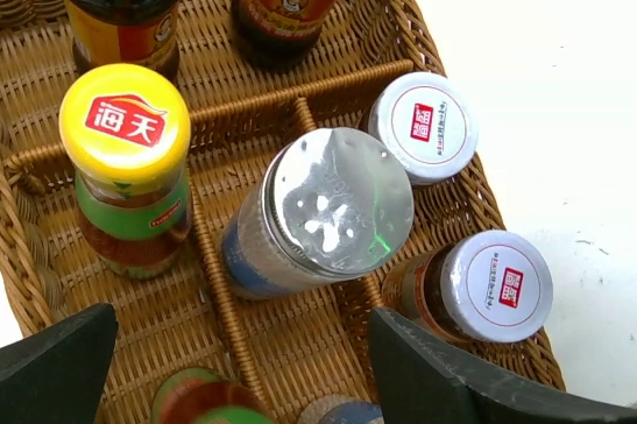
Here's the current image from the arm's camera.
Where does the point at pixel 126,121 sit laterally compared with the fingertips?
Left: 2.7 centimetres.

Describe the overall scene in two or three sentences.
A divided brown wicker basket sits on a white surface, holding several jars and bottles in its compartments. One jar has a yellow lid, two have white lids with red marks, and a larger container with a shiny silver top sits in the middle. Dark gripper fingers reach in from the bottom corners.

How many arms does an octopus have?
eight

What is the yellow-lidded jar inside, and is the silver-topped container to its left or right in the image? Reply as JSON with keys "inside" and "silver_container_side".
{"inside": "wicker basket", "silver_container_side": "right"}

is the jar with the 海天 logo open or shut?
shut

